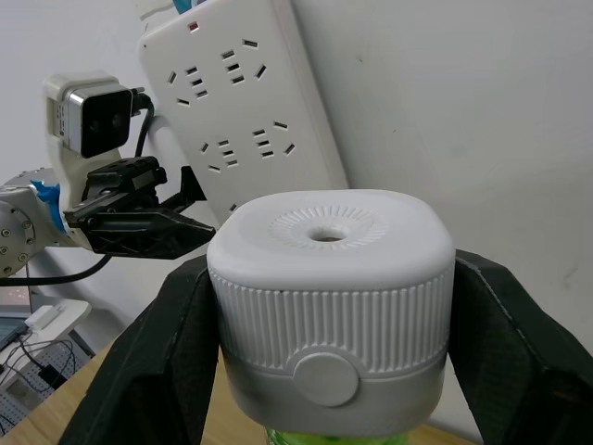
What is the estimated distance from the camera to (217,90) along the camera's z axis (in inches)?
7.75

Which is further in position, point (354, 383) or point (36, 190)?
point (36, 190)

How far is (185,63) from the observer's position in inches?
7.60

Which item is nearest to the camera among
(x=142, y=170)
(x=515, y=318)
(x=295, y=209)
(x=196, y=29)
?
(x=515, y=318)

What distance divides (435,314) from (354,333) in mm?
17

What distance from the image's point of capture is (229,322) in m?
0.077

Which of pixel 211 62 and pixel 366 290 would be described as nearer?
pixel 366 290

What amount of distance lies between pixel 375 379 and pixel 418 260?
0.025 metres

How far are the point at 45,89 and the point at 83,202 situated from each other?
6.8 centimetres

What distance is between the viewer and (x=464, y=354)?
79mm

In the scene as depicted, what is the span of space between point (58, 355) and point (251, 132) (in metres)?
0.886

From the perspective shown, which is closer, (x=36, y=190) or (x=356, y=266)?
(x=356, y=266)

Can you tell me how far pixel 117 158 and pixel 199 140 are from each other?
0.083m

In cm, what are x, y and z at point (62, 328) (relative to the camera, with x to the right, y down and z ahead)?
(-54.8, 24.3, 83.3)

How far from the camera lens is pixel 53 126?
21.3 cm

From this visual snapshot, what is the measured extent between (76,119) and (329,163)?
14.8cm

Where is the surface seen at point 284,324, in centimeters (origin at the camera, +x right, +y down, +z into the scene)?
(-0.2, 2.0, 7.1)

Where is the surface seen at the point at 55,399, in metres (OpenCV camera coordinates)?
(-0.410, 0.296, 0.604)

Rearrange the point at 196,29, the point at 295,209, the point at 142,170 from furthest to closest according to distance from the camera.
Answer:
the point at 142,170
the point at 196,29
the point at 295,209

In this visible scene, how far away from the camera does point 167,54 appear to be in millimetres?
193

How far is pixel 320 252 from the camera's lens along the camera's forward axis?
7.4 cm

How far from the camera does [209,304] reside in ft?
0.265

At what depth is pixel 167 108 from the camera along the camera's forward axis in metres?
0.211
